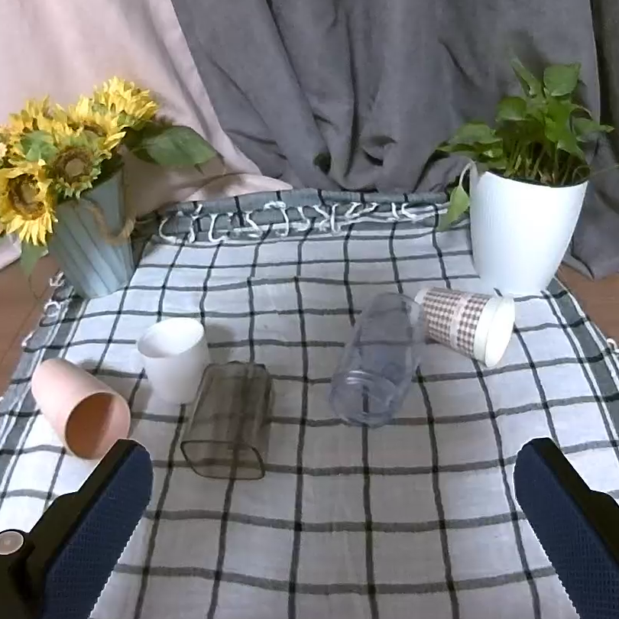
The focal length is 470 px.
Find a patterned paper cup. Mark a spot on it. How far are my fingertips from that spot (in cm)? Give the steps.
Where the fingertips would meet: pixel (335, 441), depth: about 12.9 cm
Patterned paper cup: pixel (468, 315), depth: about 44.1 cm
Forward = object depth - fingertip depth = 44.1 - 12.9 = 31.2 cm
Right of the fingertips: about 13.0 cm
Down from the fingertips: about -3.2 cm
Total distance = sqrt(forward^2 + right^2 + down^2) = sqrt(31.2^2 + 13.0^2 + (-3.2)^2) = 34.0 cm
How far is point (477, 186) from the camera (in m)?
0.50
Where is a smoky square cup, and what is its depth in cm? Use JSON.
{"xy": [231, 421], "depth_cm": 39.7}
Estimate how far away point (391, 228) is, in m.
0.67
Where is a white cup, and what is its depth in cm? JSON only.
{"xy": [175, 358], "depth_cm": 40.6}
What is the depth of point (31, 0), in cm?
43.7
